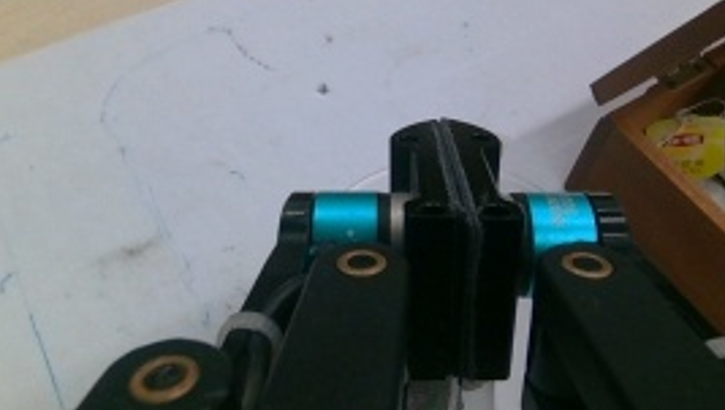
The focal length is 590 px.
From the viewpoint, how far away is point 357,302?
0.225ft

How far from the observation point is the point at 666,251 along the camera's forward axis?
211 millimetres

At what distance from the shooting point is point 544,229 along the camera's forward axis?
87 mm

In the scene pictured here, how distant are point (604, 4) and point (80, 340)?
29.7 centimetres

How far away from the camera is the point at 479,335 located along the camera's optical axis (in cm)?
9.2

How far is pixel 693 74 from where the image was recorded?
21.7cm

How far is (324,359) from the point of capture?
6.0 centimetres

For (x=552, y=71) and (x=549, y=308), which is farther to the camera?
(x=552, y=71)

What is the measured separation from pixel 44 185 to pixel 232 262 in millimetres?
90

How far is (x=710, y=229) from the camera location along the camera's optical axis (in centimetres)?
18.7

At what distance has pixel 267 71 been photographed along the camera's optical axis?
28.5 cm

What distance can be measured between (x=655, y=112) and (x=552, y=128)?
5.4cm

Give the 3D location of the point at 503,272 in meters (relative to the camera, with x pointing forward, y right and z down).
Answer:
(0.086, 0.021, 0.010)

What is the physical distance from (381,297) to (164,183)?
204 mm

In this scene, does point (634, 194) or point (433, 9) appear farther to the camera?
point (433, 9)

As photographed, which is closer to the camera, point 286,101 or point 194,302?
point 194,302

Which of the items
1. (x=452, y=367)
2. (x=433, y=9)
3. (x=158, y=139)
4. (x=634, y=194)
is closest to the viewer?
(x=452, y=367)

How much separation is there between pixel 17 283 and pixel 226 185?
86mm

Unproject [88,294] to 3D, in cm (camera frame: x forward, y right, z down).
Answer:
(22.9, -10.3, 3.3)

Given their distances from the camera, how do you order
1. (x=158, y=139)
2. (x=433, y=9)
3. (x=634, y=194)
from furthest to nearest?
1. (x=433, y=9)
2. (x=158, y=139)
3. (x=634, y=194)

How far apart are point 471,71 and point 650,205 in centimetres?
11.4

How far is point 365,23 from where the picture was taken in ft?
0.990

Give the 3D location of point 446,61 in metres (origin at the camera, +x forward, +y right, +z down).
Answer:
(0.288, 0.042, -0.072)
